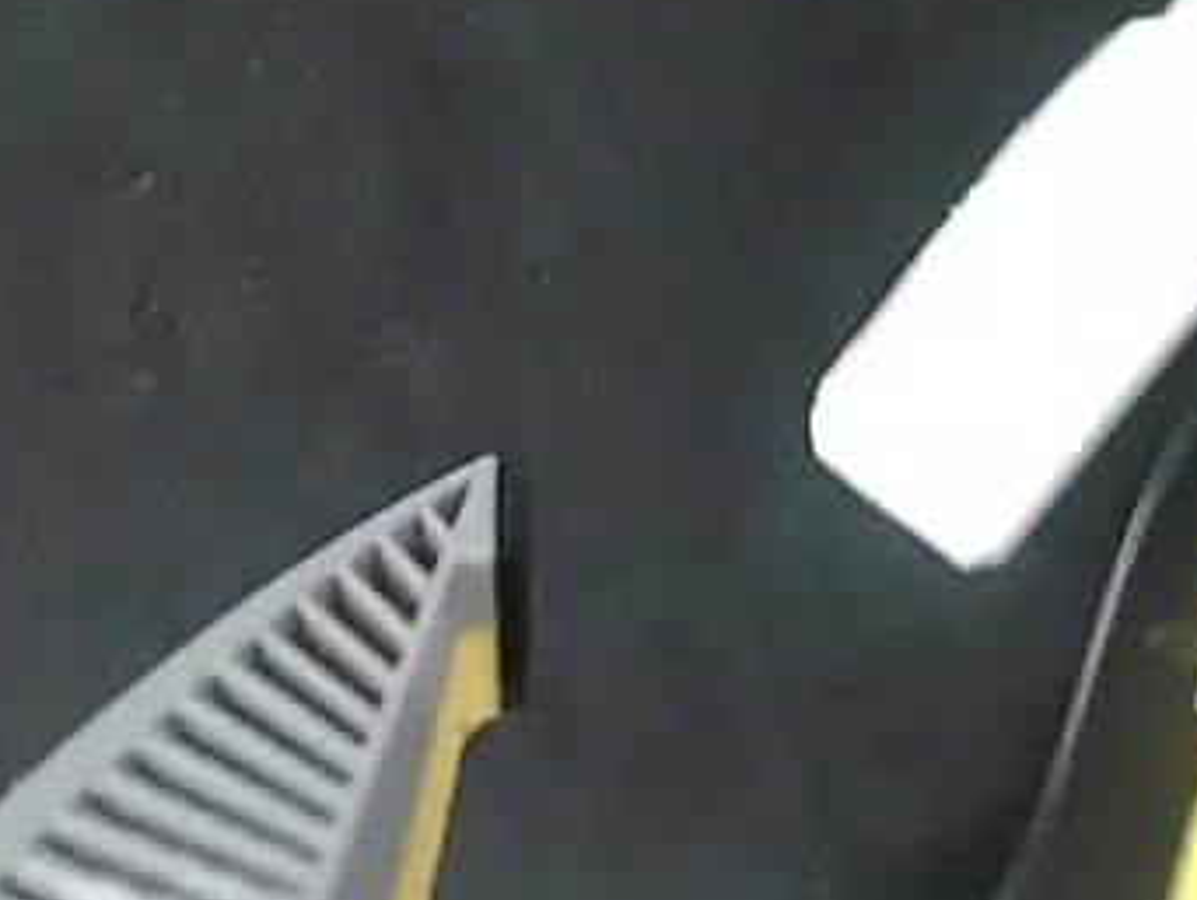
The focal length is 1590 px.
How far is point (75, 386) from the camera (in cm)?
18.1
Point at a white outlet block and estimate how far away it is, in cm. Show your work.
Pixel: (1055, 288)
Endpoints: (977, 180), (1179, 342)
Apparent size = √((1179 − 977)² + (342 − 180)²) = 259 px
Physical size ≈ 2.1 cm
Depth = focal length × physical size / apparent size = 1590 × 2.1 / 259 = 12.9 cm
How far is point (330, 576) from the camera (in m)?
0.108
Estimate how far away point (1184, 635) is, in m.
0.158
